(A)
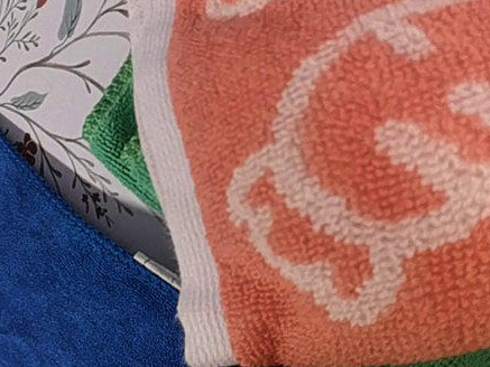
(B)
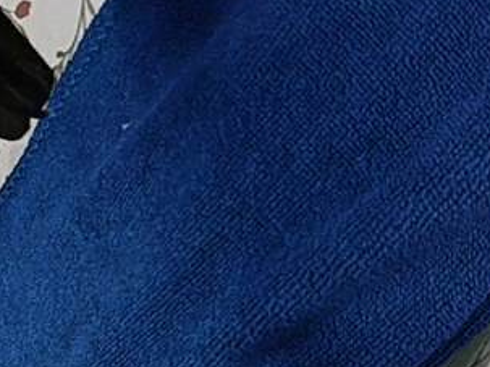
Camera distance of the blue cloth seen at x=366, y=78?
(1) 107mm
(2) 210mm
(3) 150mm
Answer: (1) 107mm
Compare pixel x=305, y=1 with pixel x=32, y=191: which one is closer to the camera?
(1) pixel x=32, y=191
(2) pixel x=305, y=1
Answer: (2) pixel x=305, y=1
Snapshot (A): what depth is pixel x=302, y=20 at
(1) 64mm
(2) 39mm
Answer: (1) 64mm
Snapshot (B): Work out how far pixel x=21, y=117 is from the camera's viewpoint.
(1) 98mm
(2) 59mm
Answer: (1) 98mm
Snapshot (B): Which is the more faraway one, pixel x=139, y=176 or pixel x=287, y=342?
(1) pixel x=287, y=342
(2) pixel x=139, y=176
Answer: (2) pixel x=139, y=176
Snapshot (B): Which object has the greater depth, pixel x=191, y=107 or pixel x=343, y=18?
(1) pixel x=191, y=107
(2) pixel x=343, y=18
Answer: (1) pixel x=191, y=107
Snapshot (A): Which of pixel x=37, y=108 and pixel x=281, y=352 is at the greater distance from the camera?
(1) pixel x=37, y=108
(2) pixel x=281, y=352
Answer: (1) pixel x=37, y=108
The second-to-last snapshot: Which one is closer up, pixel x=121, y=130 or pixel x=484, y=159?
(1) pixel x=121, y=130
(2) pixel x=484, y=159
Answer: (2) pixel x=484, y=159
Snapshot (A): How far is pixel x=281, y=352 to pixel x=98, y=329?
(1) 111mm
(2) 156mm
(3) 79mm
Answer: (1) 111mm
